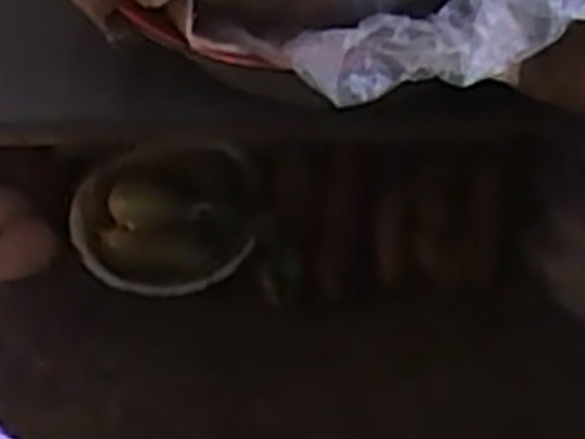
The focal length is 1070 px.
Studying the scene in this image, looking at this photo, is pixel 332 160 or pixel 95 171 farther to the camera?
pixel 95 171

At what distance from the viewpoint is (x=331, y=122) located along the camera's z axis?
3.508ft

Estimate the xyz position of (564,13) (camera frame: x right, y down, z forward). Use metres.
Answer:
(0.219, -0.166, 0.842)

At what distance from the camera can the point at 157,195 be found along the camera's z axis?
5.015ft

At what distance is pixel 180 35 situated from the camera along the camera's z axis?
0.894m

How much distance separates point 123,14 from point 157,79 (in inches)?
4.98

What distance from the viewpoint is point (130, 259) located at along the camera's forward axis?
151.9cm

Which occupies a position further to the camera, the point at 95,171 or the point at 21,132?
the point at 95,171

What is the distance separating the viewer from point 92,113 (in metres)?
1.087

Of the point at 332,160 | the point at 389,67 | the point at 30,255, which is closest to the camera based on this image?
the point at 389,67

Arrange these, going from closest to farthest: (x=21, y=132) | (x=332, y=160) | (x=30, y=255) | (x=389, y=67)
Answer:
(x=389, y=67)
(x=21, y=132)
(x=332, y=160)
(x=30, y=255)

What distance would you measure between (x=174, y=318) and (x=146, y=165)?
0.228 metres

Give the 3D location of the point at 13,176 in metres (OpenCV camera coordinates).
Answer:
(-0.416, -0.066, 1.650)

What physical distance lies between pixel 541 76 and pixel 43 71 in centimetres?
48.8

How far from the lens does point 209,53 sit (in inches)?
35.70

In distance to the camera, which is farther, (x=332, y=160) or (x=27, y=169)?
(x=27, y=169)

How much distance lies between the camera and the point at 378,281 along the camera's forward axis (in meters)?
1.519

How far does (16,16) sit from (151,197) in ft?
1.712

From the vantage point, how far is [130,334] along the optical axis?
1.549 metres

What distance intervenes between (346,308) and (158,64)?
24.25 inches

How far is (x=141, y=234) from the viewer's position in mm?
1519

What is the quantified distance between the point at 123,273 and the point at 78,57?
53.4 centimetres

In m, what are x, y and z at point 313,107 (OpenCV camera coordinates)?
(0.020, -0.107, 1.032)
